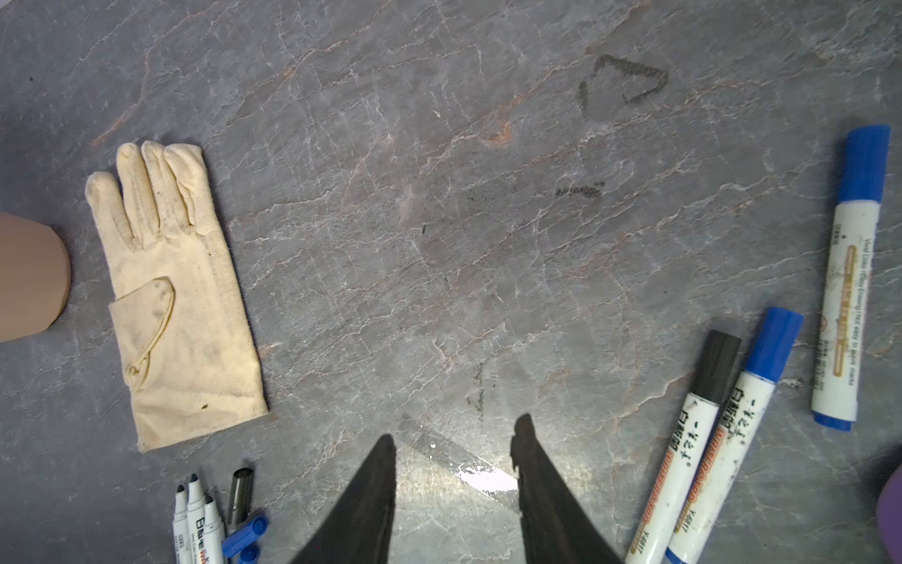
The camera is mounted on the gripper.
If the blue pen cap at [781, 327] tows the glove behind it, which way is the pair heading in the image, right or left?
Answer:
Right.
Does the blue pen cap at [781, 327] sit sideways between the glove and the image's left edge?
Answer:
No.
Would the blue pen cap at [781, 327] need a longer hook than the glove to pull it in to the camera?
Answer:
No.
